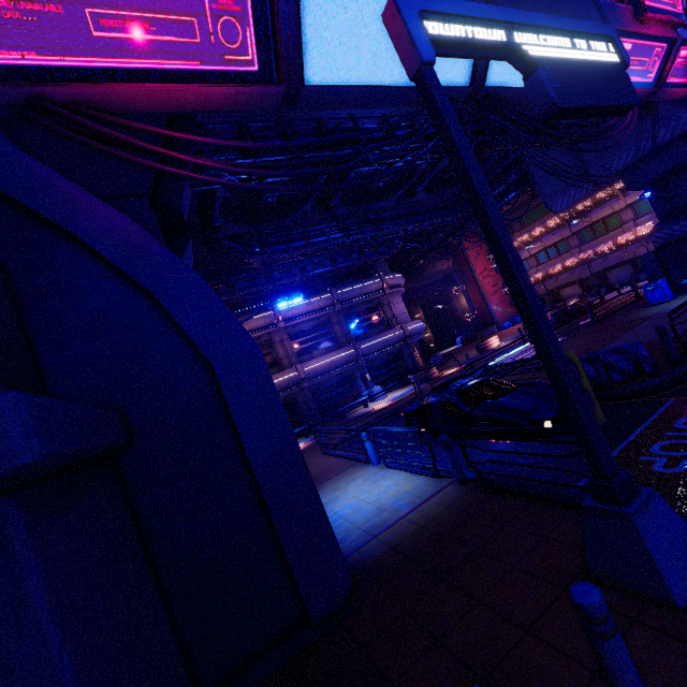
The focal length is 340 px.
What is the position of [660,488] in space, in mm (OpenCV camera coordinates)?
(4758, 2182, 5152)

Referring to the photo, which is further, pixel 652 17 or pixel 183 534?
pixel 652 17

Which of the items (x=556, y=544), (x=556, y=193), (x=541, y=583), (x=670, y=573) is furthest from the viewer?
(x=556, y=193)

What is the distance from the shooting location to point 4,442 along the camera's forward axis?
6.39 feet

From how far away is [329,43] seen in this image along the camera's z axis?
20.6ft

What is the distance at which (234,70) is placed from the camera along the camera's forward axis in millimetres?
5730

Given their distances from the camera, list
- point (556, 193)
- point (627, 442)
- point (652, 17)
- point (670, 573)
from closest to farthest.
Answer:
point (670, 573)
point (627, 442)
point (652, 17)
point (556, 193)

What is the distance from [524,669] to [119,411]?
5.57 metres

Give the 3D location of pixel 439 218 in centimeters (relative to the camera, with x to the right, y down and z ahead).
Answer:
(652, -849, 2331)

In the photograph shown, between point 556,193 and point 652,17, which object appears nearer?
point 652,17

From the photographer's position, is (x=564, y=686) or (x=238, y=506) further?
(x=238, y=506)

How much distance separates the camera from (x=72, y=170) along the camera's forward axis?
679 centimetres

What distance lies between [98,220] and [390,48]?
6.42m

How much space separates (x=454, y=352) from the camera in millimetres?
38875

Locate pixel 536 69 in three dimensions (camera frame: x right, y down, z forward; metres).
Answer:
(2.84, -4.05, 5.07)

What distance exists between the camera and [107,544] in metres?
3.36

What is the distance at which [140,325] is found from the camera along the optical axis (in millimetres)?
5203

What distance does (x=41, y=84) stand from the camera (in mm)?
4598

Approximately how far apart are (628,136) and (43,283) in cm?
2483

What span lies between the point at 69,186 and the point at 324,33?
5.05 meters

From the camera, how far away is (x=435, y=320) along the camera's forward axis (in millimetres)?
51688

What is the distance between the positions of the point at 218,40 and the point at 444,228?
1165 inches

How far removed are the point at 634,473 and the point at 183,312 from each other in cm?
776
